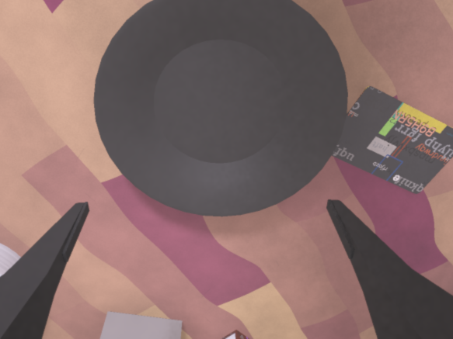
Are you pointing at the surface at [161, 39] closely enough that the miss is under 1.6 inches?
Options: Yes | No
No

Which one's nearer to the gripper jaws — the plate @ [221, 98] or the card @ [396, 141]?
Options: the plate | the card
the plate

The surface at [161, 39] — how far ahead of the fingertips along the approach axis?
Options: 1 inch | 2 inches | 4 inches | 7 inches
4 inches

